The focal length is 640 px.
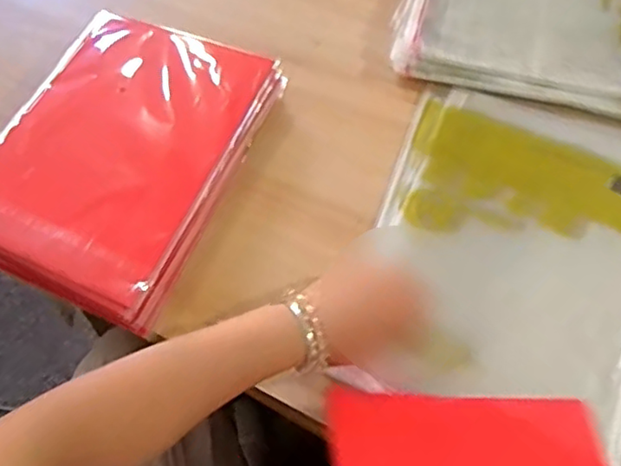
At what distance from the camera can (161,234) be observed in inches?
21.31

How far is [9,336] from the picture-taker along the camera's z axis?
129.5 centimetres

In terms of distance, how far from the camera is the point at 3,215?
0.537m

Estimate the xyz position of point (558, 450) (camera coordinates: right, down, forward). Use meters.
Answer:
(0.179, 0.159, 0.512)

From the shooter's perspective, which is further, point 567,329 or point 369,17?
point 369,17

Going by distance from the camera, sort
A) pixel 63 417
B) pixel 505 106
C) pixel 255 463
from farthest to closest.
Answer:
pixel 255 463 → pixel 505 106 → pixel 63 417

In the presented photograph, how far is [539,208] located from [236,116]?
11.50 inches

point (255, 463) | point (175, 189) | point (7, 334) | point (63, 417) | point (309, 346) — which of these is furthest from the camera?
point (7, 334)

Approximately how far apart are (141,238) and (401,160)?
0.267 metres

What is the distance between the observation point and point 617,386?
1.790 ft

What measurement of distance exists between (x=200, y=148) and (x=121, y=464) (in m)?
0.297

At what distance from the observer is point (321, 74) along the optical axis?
2.285 ft

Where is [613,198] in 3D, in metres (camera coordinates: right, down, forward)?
(0.273, -0.033, 0.629)

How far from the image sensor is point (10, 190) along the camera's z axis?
1.807 ft

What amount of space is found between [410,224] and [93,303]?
0.965 feet

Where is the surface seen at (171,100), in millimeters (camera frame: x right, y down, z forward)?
(-138, -132, 614)

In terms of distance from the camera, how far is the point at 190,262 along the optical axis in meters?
0.575

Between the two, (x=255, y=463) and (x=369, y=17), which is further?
(x=255, y=463)

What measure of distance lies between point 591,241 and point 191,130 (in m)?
0.375

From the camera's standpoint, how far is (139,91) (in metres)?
0.614

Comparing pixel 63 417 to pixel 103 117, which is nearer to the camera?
pixel 63 417

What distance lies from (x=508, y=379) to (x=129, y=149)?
39.2 cm

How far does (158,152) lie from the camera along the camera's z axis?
59.2 cm
